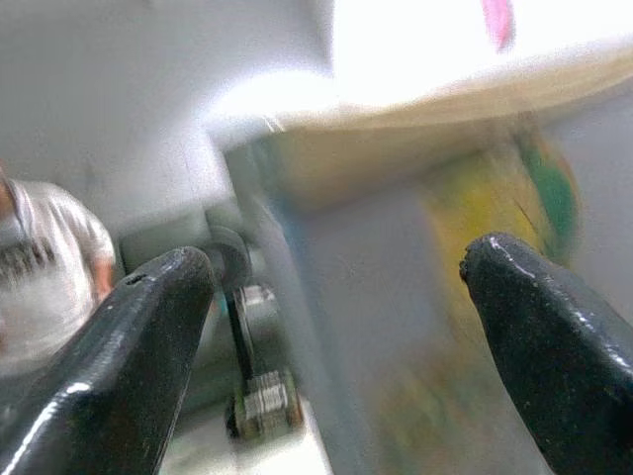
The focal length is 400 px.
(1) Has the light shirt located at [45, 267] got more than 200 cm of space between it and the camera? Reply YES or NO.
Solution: NO.
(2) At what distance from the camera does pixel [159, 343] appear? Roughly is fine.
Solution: Approximately 7 cm.
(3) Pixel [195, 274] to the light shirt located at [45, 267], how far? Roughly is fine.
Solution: Approximately 114 cm.
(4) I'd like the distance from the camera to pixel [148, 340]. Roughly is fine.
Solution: Approximately 7 cm.
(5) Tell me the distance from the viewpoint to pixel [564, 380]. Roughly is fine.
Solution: Approximately 7 cm.
